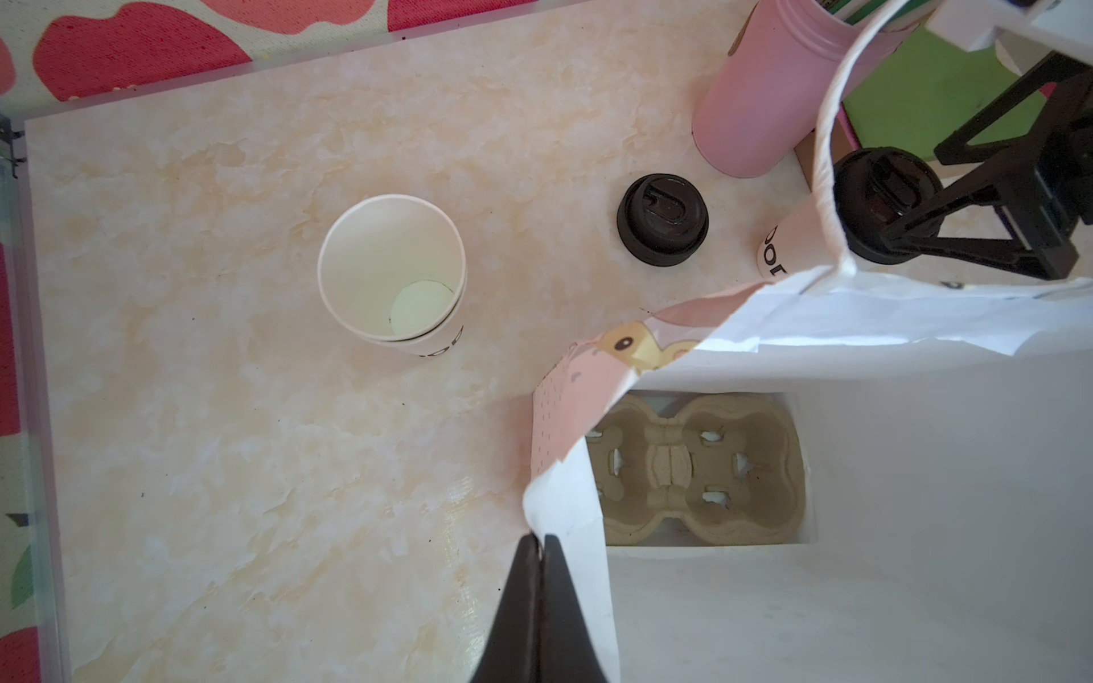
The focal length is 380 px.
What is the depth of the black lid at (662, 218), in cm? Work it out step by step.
Real span ~ 8.6 cm
Edge pixels: (630, 251), (694, 187)
Span in pixels = sqrt((694 - 630)**2 + (251 - 187)**2) = 91 px
Distance from the camera = focal length * real span / span in pixels = 380 * 8.6 / 91 = 35.9 cm
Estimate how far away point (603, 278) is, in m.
0.379
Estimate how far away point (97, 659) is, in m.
0.279
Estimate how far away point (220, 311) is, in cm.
34.1
